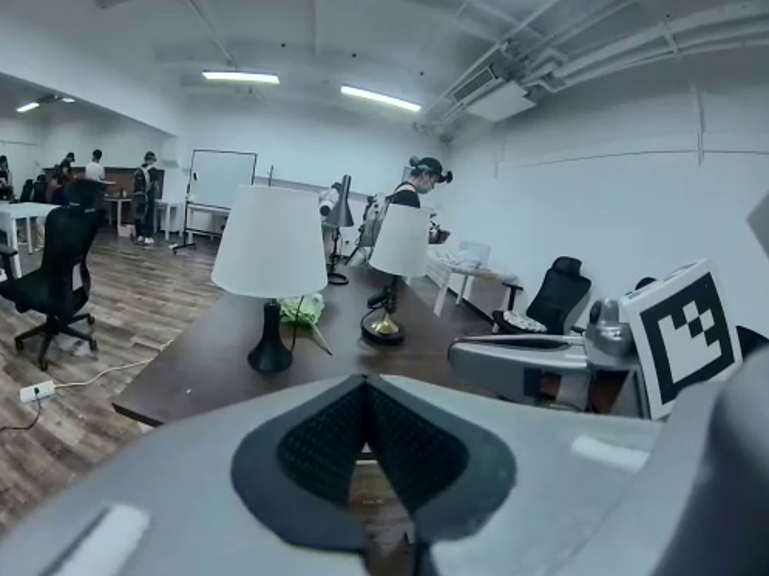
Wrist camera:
Compared to 200 millimeters, is the white shade located at (400,246) wider?
a) No b) Yes
a
Farther one, the lamp located at (271,254) or the white shade located at (400,246)?
a) the white shade b) the lamp
a
